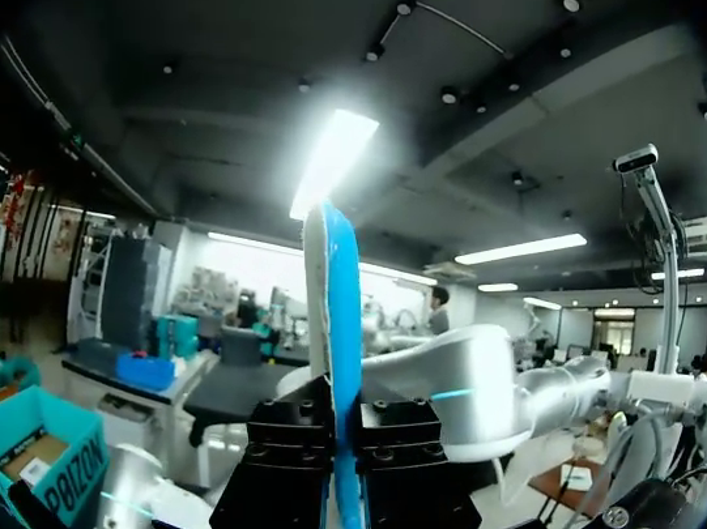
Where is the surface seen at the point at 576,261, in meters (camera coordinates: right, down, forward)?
(4.430, -0.116, 4.149)

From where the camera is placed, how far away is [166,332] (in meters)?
1.549

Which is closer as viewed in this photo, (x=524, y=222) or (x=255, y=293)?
(x=524, y=222)

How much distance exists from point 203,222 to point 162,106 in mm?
3038

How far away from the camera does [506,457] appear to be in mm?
1561

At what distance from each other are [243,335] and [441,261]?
4.251 meters

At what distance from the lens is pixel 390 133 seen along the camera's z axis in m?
2.590

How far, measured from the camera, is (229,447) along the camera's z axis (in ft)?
4.995

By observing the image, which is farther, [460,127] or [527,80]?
[460,127]

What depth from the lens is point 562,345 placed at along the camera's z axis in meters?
4.819

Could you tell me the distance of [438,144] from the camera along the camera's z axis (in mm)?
2318

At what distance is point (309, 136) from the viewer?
2.477 meters

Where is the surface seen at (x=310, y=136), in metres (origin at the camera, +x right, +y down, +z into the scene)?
(-0.407, -1.252, 2.468)

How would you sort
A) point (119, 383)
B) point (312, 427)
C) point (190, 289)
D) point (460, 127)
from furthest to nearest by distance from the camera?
point (190, 289) → point (460, 127) → point (119, 383) → point (312, 427)

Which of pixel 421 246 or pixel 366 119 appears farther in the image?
pixel 421 246

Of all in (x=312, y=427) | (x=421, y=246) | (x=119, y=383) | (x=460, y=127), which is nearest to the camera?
(x=312, y=427)

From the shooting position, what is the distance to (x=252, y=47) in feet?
5.547

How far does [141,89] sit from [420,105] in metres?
2.899

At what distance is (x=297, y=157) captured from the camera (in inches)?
125.76

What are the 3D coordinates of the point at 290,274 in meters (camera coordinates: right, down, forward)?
(-1.198, 0.197, 5.203)

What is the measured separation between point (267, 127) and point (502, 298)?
18.019 feet

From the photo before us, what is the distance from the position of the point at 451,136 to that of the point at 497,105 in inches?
22.92

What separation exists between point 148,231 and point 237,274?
7.391 ft
